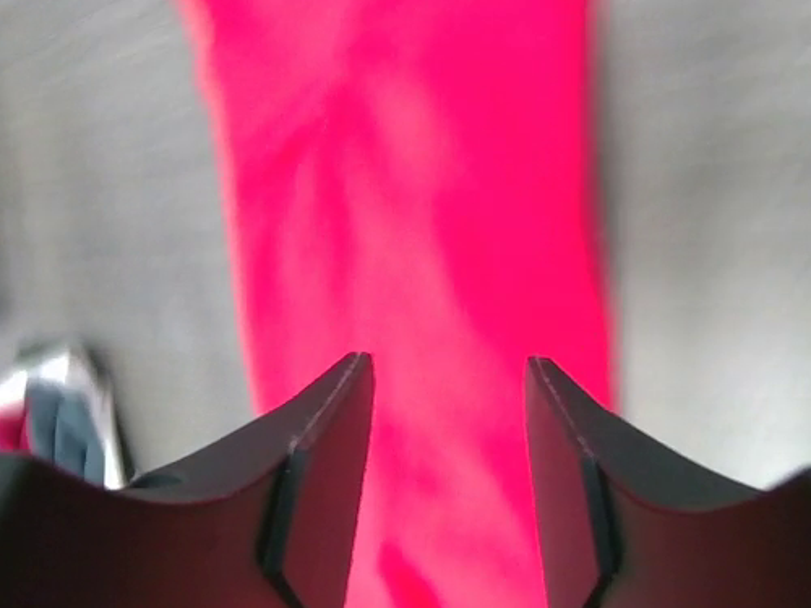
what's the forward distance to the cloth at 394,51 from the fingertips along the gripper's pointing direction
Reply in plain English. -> Measured along the approach axis, the fingertips are short of the cloth at 394,51 by 15.0 cm.
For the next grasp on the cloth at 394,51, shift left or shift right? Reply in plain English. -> With respect to the fingers, the cloth at 394,51 is located on the left.
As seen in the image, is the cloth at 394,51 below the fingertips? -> No.
